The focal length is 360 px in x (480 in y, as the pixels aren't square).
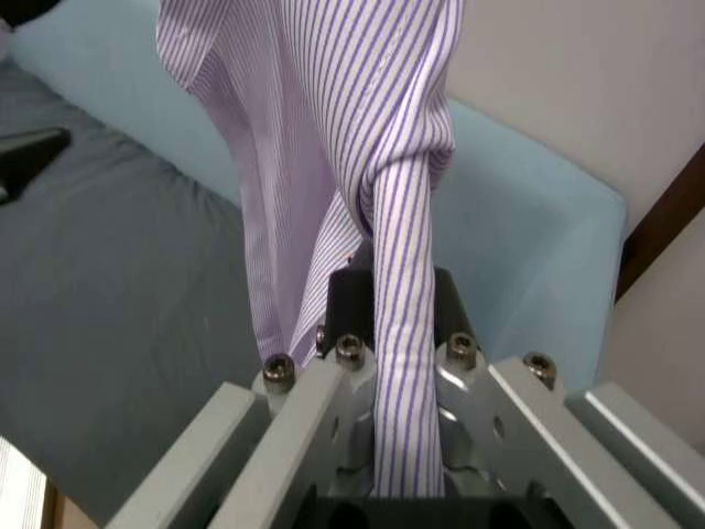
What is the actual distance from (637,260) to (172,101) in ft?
3.454

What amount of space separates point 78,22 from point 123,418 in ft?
2.836

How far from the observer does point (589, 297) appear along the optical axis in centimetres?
59.8

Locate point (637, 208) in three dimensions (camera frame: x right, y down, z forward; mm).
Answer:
(525, -79, 646)

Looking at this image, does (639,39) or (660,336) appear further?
(660,336)

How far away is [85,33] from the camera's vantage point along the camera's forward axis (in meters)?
0.967

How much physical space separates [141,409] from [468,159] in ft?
2.151

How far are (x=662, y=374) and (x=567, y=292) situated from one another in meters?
0.397

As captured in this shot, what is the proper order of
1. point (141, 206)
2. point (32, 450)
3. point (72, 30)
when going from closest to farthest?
point (32, 450), point (141, 206), point (72, 30)

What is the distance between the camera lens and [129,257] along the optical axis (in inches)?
26.26

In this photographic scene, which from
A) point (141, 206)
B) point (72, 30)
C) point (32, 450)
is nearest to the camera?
point (32, 450)

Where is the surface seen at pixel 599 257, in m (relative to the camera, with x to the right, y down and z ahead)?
(0.436, -0.012, 0.618)

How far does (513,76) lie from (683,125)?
257 millimetres

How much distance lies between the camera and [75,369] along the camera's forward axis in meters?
0.568

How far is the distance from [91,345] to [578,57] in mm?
872

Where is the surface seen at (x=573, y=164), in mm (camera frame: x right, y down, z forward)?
(416, -142, 661)

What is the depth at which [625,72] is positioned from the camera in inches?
21.74

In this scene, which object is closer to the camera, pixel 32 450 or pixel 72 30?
pixel 32 450

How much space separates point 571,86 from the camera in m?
0.596

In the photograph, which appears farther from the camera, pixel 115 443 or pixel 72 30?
pixel 72 30

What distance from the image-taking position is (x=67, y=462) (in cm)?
51.4

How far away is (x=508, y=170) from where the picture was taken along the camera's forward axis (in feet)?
2.163

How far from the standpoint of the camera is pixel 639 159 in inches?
23.77
